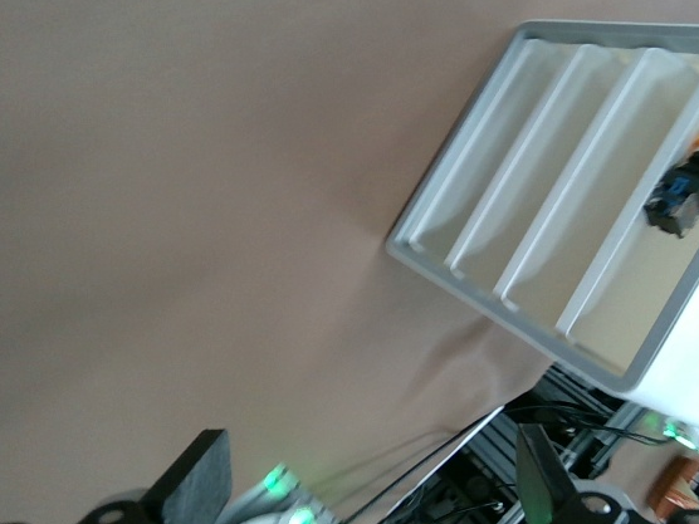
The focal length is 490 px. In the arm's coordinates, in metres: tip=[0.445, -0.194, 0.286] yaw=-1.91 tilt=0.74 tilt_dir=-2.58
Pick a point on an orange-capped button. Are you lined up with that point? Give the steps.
Orange-capped button: at (694, 184)
Going straight down, the gripper lands at: (166, 183)
Gap right in the picture ≈ 0.316 m
Gap up in the picture ≈ -0.004 m
Picture right, in the arm's axes = (cos(yaw), sin(yaw)) = (cos(-1.91), sin(-1.91)) = (-0.333, -0.943)
Picture up, in the arm's axes = (-sin(yaw), cos(yaw)) = (0.943, -0.333)
Move = gap right * picture right + gap up * picture up = 0.316 * (-0.333, -0.943) + (-0.004) * (0.943, -0.333) = (-0.109, -0.297) m
Target = tip + move = (0.445, -0.194) + (-0.109, -0.297) = (0.336, -0.491) m
Length of the move = sqrt((-0.109)^2 + (-0.297)^2) = 0.316 m
Lined up (within 0.02 m)? 0.316 >= 0.02, so no
